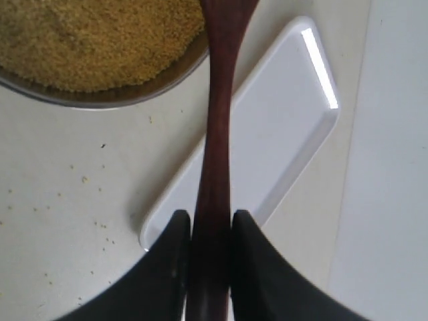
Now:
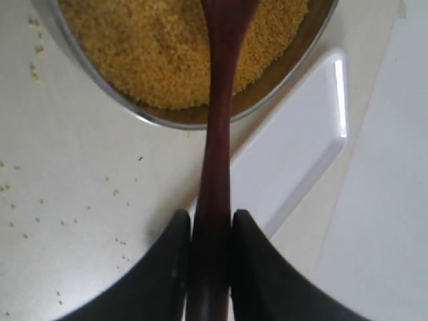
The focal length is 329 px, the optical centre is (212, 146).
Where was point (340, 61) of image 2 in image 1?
[308, 29]
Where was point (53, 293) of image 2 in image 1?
[40, 274]
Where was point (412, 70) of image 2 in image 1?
[397, 30]
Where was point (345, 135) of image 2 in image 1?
[336, 106]
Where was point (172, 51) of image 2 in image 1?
[72, 38]
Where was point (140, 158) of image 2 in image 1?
[103, 146]
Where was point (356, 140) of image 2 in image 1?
[354, 109]
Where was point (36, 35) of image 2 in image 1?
out of view
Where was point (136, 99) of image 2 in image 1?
[44, 86]
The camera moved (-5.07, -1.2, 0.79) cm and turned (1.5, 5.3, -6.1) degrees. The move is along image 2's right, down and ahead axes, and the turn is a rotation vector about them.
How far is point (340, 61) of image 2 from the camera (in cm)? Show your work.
Same point in image 1: (308, 29)
Lens distortion: small
With the camera's turn undone = (308, 29) rotated by (-1.5, -5.3, 6.1) degrees = (286, 50)
Shift in x = 286 - 340 = -54 px
Pixels from centre = 286 - 212 = 74 px
Depth = (focal length * move right - pixels from centre * move ahead) / shift = (329 * (-5.07) - 74 * 0.79) / (-54) = (-1668.03 - 58.46) / (-54) = -1726.49 / (-54) = 32.0 cm
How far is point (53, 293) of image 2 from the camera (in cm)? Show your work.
Same point in image 1: (40, 274)
Lens distortion: small
With the camera's turn undone = (40, 274) rotated by (-1.5, -5.3, 6.1) degrees = (-17, 270)
Shift in x = -17 - 53 = -70 px
Pixels from centre = -17 - 212 = -229 px
Depth = (focal length * move right - pixels from centre * move ahead) / shift = (329 * (-5.07) - (-229) * 0.79) / (-70) = (-1668.03 - (-180.91)) / (-70) = -1487.12 / (-70) = 21.2 cm
